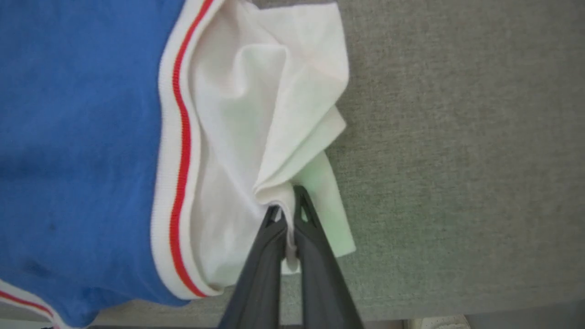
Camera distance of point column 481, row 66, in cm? 11.9cm.
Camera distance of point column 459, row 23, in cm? 11.8cm.
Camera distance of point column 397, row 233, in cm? 11.1cm.
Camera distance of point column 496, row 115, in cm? 11.9cm.
